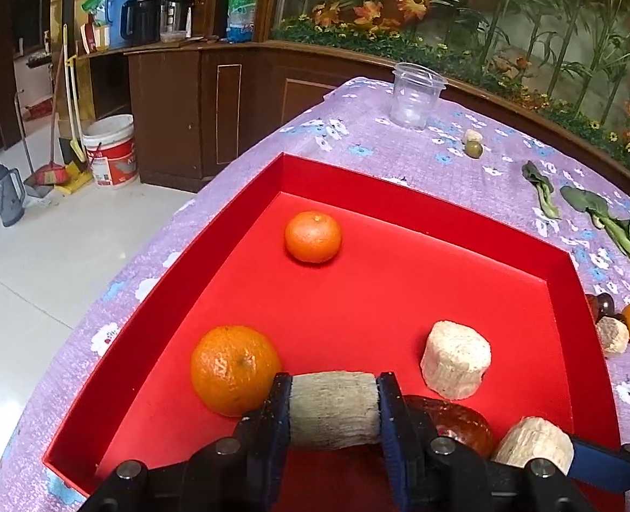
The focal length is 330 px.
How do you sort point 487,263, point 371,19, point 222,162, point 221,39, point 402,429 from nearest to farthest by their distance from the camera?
point 402,429 → point 487,263 → point 371,19 → point 221,39 → point 222,162

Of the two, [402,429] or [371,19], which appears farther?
[371,19]

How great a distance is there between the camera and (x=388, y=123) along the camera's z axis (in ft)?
1.43

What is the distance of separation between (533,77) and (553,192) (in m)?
1.05

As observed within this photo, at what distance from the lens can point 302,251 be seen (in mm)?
189

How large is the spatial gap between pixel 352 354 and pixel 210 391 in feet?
0.24

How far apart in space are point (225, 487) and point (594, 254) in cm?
40.3

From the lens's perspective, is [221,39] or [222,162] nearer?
[221,39]

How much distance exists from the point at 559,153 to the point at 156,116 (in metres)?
1.54

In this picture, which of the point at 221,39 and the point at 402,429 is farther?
the point at 221,39

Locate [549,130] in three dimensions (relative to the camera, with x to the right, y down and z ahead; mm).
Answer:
(925, -542, 1034)

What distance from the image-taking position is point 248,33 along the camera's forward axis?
3.765 ft

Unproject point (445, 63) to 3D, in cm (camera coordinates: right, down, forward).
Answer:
(50.0, -78.9, 110.3)

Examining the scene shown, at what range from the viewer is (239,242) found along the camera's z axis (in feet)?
0.67

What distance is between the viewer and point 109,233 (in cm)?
130.0

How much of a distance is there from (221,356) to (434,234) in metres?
0.18

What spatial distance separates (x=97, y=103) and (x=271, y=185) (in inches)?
76.48

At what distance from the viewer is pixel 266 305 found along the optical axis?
17.2cm

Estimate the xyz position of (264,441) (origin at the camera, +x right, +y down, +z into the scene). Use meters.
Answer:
(-0.014, 0.048, 0.077)

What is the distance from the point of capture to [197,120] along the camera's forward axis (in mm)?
1307

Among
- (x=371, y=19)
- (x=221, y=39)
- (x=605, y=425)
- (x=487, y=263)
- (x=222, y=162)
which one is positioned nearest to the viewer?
(x=605, y=425)

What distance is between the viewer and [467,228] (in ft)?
0.74

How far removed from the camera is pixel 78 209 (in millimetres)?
1404
